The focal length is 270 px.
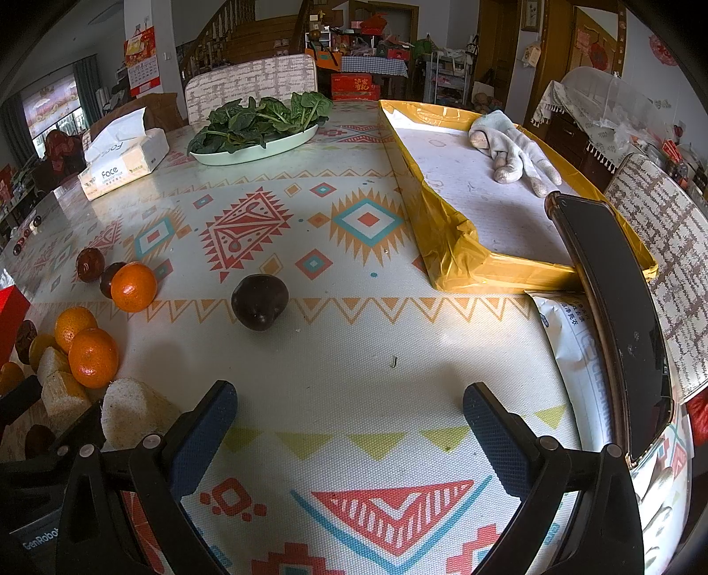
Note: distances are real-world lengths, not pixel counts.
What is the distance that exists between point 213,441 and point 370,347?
81mm

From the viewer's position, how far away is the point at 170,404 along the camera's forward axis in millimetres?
105

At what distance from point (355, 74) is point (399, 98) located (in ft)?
4.674

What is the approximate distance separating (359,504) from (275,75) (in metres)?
0.896

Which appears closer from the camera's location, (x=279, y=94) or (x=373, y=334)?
(x=373, y=334)

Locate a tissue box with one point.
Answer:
(124, 163)

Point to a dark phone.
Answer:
(620, 319)

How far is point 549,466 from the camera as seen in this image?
0.050 meters

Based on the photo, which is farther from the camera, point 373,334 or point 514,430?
point 373,334

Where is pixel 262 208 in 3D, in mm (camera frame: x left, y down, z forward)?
(69, -76, 198)

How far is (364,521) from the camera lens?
8.1 cm

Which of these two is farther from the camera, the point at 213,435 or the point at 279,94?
the point at 279,94

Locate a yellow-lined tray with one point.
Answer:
(451,247)

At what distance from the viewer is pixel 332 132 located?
309 millimetres

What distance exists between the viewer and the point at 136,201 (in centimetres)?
22.8

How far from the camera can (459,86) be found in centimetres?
248.6

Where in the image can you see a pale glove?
[513, 150]

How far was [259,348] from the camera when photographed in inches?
4.99

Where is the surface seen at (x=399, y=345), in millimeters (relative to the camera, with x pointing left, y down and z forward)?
(-24, 20, 128)

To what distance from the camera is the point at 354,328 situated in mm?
134

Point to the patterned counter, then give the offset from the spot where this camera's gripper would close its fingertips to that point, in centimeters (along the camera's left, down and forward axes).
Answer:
(336, 354), offset (0.8, -1.3, -0.3)

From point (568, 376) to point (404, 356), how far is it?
96 mm
